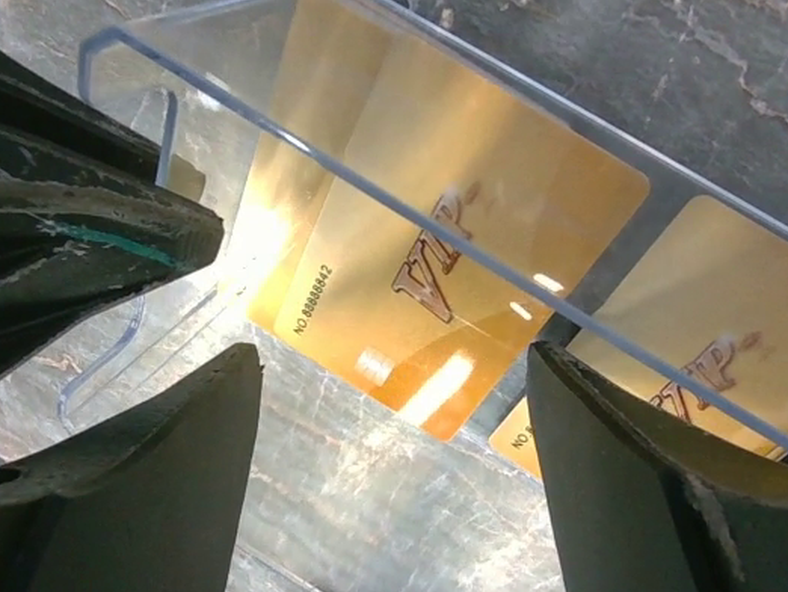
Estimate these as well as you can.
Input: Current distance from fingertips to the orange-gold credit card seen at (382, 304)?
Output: 1.3 centimetres.
